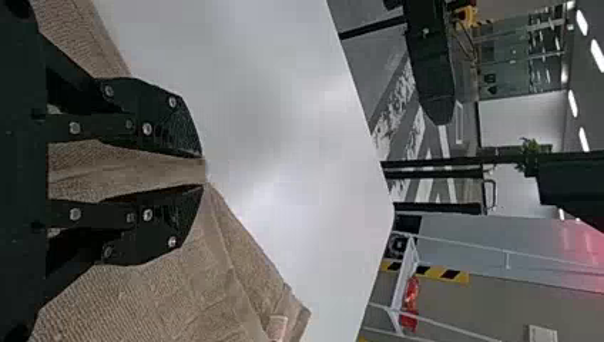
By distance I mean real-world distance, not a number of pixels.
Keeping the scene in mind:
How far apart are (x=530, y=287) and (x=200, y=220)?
226.3cm

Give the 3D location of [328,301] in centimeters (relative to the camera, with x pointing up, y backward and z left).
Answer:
(-19.7, -46.1, -3.3)

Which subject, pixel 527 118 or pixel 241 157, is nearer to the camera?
pixel 241 157

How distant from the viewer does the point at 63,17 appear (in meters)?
0.198

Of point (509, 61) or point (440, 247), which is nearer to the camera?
point (440, 247)

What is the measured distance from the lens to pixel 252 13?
0.353 metres

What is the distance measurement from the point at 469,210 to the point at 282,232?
6.027ft

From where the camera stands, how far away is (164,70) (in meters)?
0.260

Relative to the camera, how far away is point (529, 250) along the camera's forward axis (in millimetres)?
2041

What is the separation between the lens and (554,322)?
1.678 metres

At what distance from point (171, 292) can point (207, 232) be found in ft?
0.182

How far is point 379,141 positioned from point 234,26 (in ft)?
9.104

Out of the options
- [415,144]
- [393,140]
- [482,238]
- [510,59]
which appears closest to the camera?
[482,238]

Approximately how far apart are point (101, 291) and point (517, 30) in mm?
6776

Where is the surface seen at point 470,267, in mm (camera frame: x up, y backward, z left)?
(-663, -2087, -1116)

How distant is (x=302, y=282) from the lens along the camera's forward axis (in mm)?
411

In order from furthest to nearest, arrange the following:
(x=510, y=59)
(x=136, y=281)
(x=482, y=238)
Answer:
(x=510, y=59) > (x=482, y=238) > (x=136, y=281)

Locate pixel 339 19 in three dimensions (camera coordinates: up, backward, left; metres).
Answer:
(1.136, -2.326, -0.250)

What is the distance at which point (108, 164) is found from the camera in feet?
0.697

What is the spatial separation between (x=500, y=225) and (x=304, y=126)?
7.803ft

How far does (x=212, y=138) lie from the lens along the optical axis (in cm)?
29.8

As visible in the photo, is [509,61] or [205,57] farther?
[509,61]

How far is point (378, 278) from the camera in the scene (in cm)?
229.6
